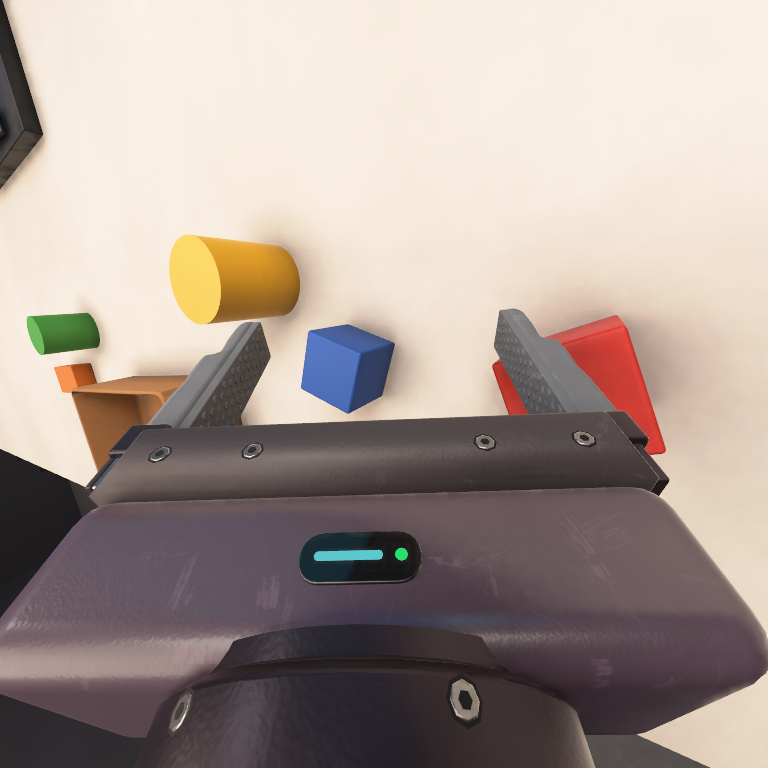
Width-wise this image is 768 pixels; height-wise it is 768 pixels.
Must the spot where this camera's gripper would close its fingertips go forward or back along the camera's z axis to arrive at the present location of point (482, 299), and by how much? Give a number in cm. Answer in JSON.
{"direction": "forward", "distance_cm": 6.6}

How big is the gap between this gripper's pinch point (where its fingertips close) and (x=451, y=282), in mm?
101

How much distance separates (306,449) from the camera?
7.3 cm

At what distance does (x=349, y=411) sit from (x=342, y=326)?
75mm

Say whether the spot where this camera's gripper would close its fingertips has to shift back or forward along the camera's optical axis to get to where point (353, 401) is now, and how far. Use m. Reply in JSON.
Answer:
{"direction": "forward", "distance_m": 0.086}

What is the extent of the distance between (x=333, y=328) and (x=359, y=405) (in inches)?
2.57

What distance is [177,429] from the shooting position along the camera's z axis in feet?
0.264

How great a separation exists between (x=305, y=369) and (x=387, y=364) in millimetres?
65

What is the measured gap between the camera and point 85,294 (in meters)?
0.551

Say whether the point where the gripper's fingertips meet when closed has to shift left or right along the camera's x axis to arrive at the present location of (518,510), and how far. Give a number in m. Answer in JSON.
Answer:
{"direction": "right", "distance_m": 0.025}

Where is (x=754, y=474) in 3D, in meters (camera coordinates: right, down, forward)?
(0.197, 0.048, 0.178)

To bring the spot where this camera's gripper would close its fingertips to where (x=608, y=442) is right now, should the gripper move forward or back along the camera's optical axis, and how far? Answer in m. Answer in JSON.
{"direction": "back", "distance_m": 0.092}

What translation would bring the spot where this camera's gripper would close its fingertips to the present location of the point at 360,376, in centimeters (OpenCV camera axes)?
(-1.5, 1.9, 8.0)

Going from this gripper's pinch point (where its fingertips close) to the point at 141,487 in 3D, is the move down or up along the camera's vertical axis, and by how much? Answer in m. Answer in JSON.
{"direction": "down", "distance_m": 0.045}

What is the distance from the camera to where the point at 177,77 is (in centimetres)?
32.3

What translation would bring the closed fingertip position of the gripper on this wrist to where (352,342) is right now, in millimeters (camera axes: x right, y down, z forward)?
(-21, -6, 85)

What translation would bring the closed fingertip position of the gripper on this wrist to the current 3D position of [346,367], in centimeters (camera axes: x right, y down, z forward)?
(-2.5, 1.2, 7.7)

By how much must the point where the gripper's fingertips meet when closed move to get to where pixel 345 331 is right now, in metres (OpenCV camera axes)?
(-0.029, -0.018, 0.106)

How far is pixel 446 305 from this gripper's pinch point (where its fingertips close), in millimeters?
98

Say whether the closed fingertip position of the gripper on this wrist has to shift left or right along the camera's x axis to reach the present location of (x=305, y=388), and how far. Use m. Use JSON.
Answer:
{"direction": "left", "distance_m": 0.060}
